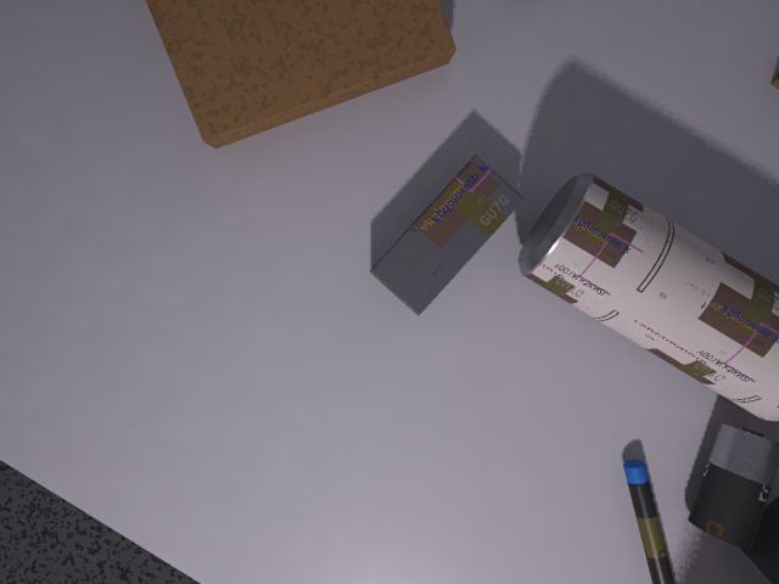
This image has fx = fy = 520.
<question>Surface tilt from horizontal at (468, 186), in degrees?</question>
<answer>Approx. 0°.</answer>
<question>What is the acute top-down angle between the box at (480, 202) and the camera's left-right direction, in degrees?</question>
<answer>Approx. 48°.</answer>
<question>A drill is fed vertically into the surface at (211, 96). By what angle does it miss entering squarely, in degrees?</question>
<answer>Approx. 10°.</answer>
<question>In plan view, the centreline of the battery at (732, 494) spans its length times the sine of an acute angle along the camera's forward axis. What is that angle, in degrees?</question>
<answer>Approx. 70°.</answer>
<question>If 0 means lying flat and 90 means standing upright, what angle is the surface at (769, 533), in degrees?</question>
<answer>Approx. 90°.</answer>
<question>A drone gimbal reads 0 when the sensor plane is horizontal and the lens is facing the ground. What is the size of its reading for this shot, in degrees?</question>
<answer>Approx. 2°.</answer>
